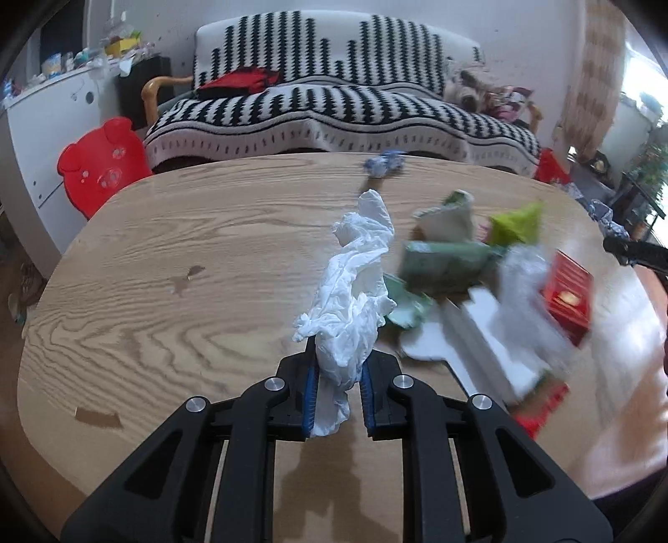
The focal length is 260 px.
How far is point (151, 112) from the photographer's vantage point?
62.4 cm

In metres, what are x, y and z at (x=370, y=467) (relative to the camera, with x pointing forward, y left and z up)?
(0.131, -0.023, -0.129)

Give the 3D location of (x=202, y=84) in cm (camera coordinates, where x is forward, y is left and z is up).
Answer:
(88.9, 65.3, 92.1)

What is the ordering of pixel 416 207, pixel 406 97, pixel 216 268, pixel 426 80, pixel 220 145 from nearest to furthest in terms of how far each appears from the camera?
pixel 216 268 < pixel 416 207 < pixel 220 145 < pixel 406 97 < pixel 426 80

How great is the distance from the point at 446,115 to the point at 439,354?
0.89 meters

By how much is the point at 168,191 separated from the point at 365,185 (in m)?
0.32

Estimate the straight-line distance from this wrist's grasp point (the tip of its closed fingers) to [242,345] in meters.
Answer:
0.10

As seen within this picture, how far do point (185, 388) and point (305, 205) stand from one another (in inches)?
9.76

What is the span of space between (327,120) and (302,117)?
8.0 cm

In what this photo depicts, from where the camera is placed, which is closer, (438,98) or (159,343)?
(159,343)

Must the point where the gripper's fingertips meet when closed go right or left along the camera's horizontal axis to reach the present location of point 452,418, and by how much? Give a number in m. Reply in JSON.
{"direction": "right", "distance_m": 0.037}

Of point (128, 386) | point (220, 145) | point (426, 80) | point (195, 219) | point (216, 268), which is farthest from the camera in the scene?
point (426, 80)

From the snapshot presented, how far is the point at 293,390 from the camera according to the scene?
7.6 centimetres

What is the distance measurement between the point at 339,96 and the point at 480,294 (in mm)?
833

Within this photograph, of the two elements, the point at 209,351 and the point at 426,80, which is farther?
the point at 426,80

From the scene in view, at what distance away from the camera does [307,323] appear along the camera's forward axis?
0.306 ft

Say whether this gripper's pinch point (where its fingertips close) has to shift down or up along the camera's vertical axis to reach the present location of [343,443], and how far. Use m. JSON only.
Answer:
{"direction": "down", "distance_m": 0.080}

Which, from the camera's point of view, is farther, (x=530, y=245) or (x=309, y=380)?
(x=530, y=245)

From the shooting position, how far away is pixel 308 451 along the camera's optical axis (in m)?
0.14

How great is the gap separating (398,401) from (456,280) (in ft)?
0.56

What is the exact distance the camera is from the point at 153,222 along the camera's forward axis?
290 mm

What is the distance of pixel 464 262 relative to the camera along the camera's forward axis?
200mm

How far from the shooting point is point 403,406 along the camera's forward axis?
7.0 centimetres

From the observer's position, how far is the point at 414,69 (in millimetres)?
973

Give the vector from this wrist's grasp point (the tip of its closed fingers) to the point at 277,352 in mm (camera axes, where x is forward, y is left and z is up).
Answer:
(56, 43, -28)

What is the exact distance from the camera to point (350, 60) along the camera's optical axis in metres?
0.94

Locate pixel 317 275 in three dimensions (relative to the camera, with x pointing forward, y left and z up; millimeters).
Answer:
(241, 16, -4)
